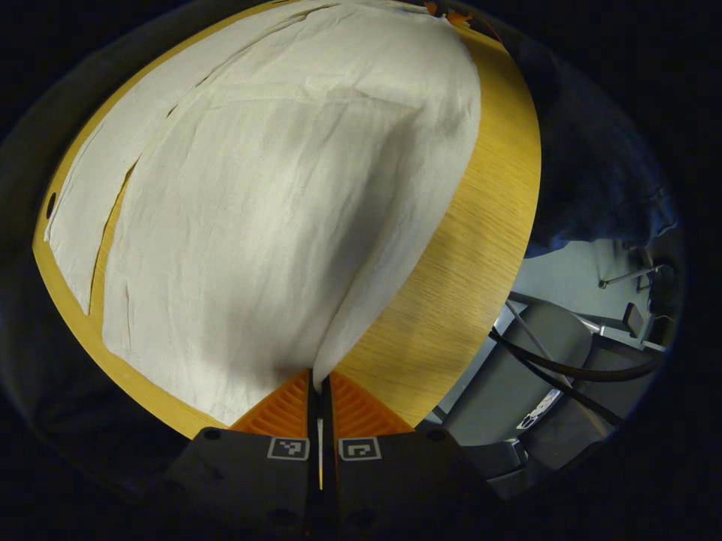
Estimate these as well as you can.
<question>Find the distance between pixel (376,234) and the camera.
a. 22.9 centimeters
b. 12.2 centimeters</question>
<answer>b</answer>
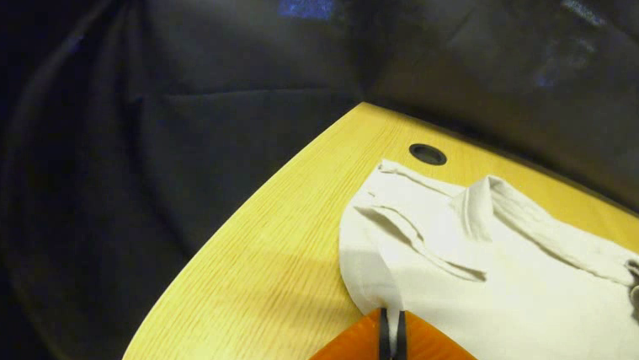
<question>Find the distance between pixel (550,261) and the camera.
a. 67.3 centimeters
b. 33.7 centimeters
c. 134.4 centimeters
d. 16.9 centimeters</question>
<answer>d</answer>
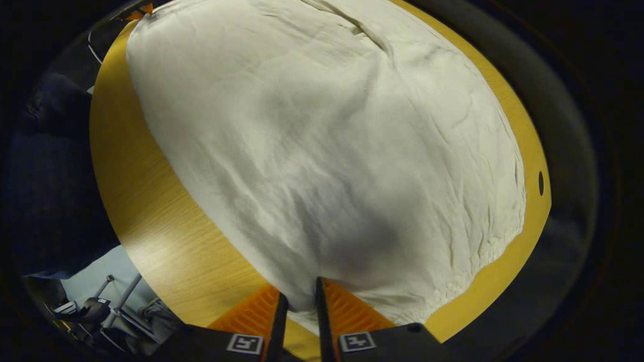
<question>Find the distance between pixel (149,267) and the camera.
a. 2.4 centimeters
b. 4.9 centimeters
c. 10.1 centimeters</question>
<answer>c</answer>
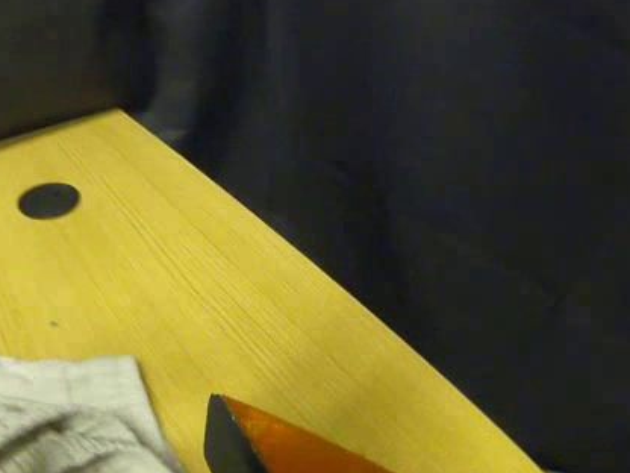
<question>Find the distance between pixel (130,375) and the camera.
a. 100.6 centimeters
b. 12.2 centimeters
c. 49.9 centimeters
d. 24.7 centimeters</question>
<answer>d</answer>
